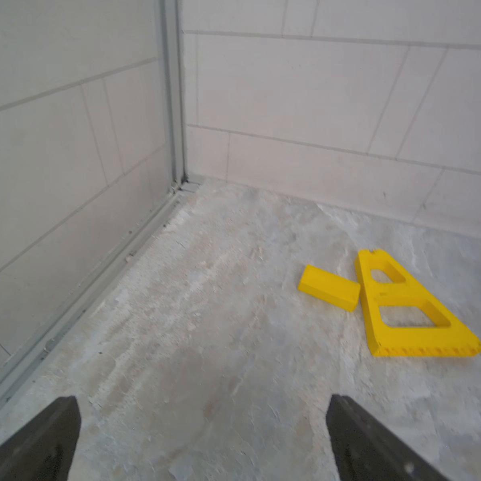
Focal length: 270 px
the yellow cut-out trapezoid located at (414,310) z distance from camera (meters) = 0.281
the yellow block located at (328,288) z distance from camera (meters) = 0.287
the yellow block located at (328,288) L-R distance from jaws (meters; use signs: + is right) = 0.132
the yellow cut-out trapezoid located at (414,310) horizontal side vs hand = right
